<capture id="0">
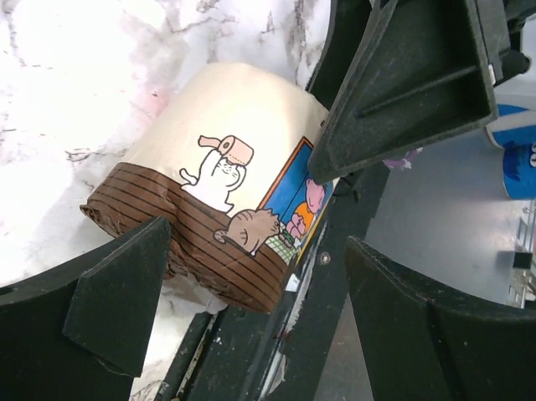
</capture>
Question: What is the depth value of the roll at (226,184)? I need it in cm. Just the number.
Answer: 15.2

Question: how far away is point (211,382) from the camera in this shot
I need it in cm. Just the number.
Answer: 25.0

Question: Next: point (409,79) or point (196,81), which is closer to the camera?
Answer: point (409,79)

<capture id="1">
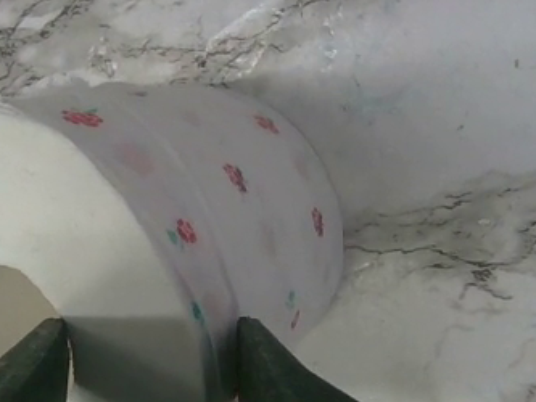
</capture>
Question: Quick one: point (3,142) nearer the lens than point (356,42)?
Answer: yes

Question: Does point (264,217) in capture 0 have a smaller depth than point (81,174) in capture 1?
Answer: no

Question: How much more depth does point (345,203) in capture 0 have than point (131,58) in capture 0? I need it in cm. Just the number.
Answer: 11.4

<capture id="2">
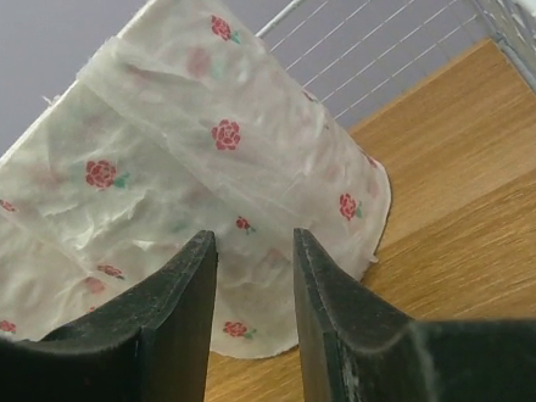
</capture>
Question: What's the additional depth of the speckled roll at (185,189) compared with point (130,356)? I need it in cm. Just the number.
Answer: 8.4

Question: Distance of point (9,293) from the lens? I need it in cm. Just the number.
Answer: 20.7

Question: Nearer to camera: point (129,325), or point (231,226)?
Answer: point (129,325)

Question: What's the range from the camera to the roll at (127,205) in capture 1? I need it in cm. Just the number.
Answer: 12.5

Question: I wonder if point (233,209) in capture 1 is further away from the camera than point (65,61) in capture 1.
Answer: no

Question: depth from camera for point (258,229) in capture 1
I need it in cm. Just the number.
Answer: 16.9

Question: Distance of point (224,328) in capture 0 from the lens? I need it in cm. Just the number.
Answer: 25.9

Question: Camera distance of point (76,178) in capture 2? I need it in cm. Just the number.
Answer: 14.2

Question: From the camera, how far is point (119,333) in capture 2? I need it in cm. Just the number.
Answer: 7.5

